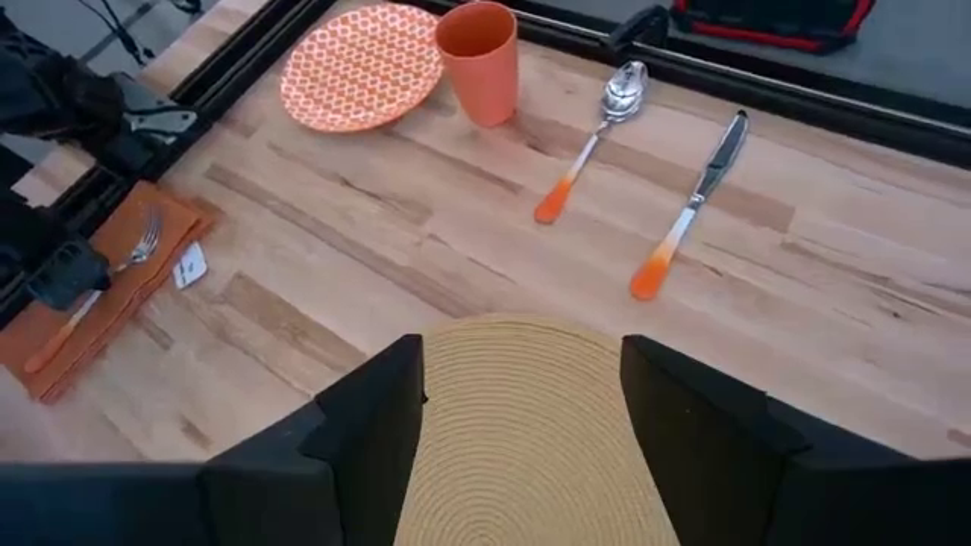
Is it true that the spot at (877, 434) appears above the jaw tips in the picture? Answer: no
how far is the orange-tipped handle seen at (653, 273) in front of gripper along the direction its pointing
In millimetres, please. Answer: 308 mm
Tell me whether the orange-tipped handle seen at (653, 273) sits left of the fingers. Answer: no
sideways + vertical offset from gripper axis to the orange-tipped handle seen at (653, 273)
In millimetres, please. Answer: 136 mm to the right; 94 mm down
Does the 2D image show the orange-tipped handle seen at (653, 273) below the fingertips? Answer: no
